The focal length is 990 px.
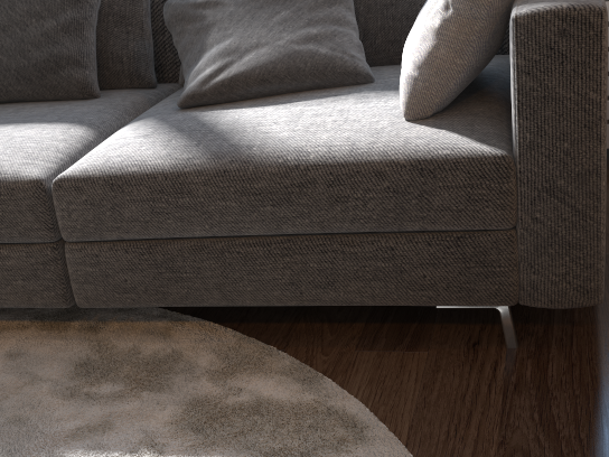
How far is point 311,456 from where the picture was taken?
167cm

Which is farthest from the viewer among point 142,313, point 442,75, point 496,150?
point 142,313

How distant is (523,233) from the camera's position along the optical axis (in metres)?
1.90

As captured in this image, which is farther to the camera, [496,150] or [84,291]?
[84,291]

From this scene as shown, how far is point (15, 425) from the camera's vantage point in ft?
6.13

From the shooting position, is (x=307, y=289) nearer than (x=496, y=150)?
No

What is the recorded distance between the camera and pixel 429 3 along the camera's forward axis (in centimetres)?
210

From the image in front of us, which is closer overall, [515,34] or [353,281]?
[515,34]

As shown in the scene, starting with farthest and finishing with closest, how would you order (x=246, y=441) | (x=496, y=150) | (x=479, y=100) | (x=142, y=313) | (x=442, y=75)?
1. (x=142, y=313)
2. (x=479, y=100)
3. (x=442, y=75)
4. (x=496, y=150)
5. (x=246, y=441)

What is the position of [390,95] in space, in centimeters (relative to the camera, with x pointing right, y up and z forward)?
(19, 29, 224)

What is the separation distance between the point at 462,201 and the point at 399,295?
0.23m

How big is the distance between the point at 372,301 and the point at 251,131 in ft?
1.47

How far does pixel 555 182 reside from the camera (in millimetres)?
1844

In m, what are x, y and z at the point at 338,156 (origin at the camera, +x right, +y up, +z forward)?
(0.06, 0.14, 1.95)

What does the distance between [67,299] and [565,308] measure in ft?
3.54

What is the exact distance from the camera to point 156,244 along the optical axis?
2.07 meters

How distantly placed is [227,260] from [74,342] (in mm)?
449

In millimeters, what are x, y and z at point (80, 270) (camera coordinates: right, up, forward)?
(-490, -91, 2126)

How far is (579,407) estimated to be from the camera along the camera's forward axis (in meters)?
1.76

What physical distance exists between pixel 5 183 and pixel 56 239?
0.16 m

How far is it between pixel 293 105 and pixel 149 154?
0.37 metres

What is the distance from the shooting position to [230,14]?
8.29ft

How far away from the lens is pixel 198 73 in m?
2.43
